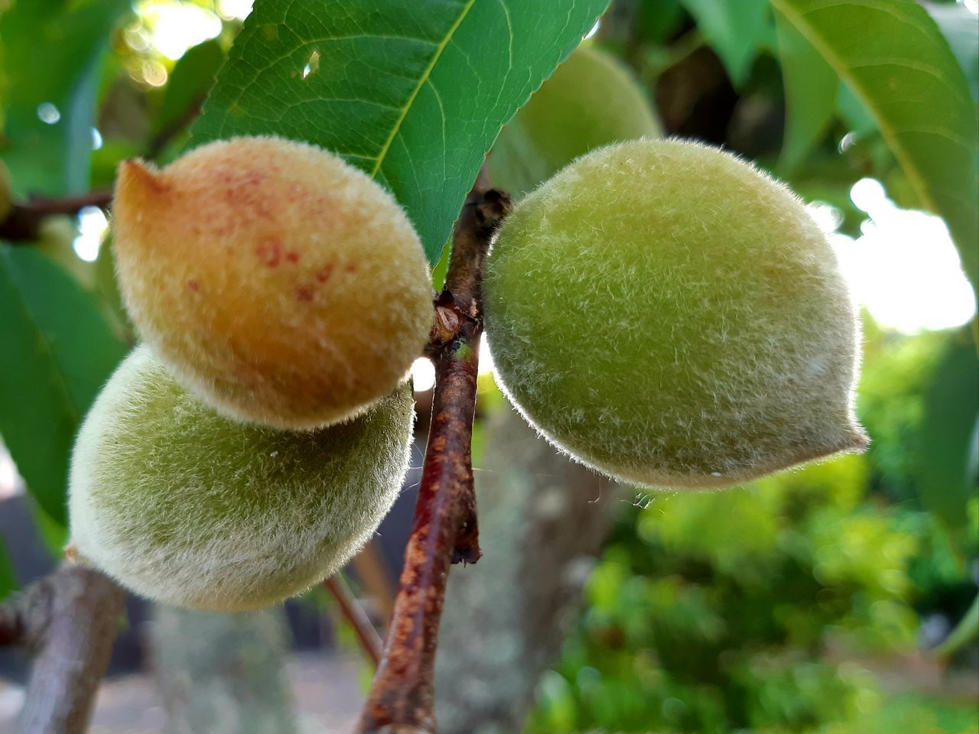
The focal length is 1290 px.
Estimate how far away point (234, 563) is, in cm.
14.0
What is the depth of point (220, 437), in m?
0.137
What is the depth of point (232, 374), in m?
0.123
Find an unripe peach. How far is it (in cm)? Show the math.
Pixel: (673, 319)
Edges: (505, 225), (863, 433)
Span in pixels = √((863 - 505)² + (433 - 225)²) = 414 px
True span ≈ 4.4 cm
Depth = focal length × true span / span in pixels = 1290 × 4.4 / 414 = 13.7 cm
